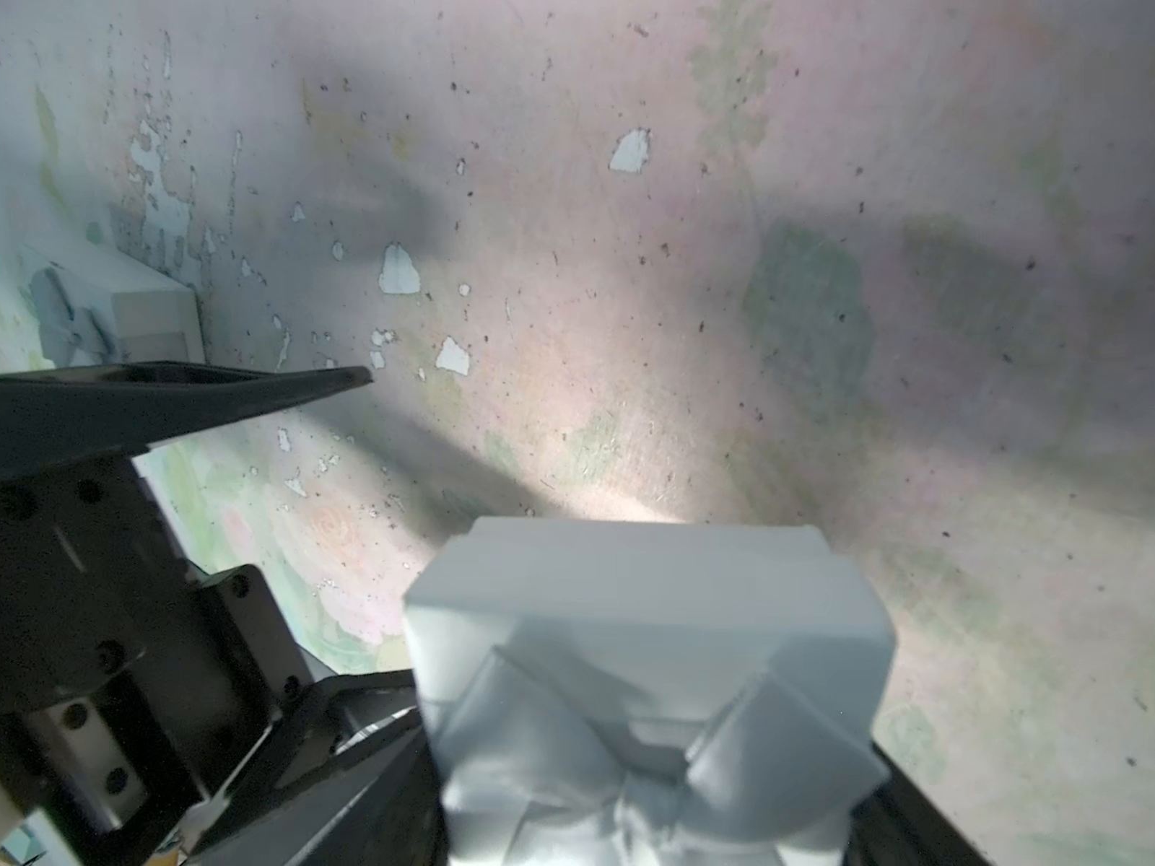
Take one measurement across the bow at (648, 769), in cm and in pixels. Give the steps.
True span ≈ 6.4 cm
Edges: (434, 751), (874, 788)
Apparent span = sqrt((874 - 434)^2 + (788 - 751)^2) = 442 px
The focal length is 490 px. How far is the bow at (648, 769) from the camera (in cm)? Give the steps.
Distance = focal length * true span / apparent span = 490 * 6.4 / 442 = 7.1 cm
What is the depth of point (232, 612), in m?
0.149
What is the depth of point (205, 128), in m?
0.201
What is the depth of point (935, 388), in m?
0.123
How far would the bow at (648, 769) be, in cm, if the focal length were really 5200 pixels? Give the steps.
Distance = focal length * true span / apparent span = 5200 * 6.4 / 442 = 75.3 cm
